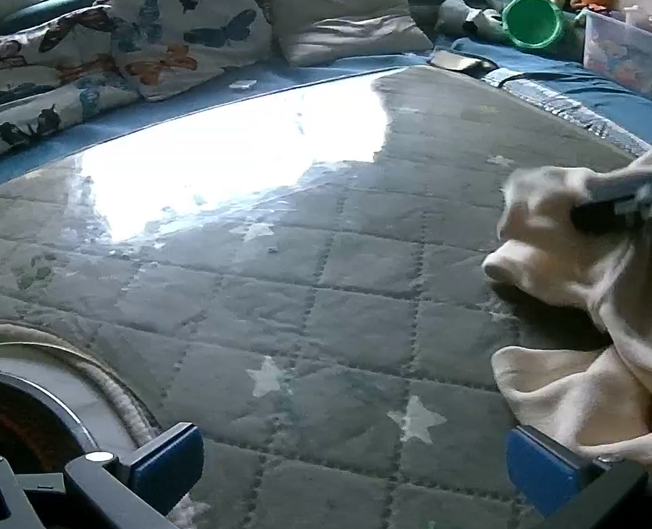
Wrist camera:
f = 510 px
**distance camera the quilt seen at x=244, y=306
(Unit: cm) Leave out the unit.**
26.3

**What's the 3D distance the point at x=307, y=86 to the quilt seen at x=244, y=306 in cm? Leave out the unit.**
33.6

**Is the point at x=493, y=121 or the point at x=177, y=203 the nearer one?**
point at x=177, y=203

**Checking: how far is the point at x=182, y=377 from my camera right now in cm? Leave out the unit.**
22.6

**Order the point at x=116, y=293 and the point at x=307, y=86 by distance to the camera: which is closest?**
point at x=116, y=293

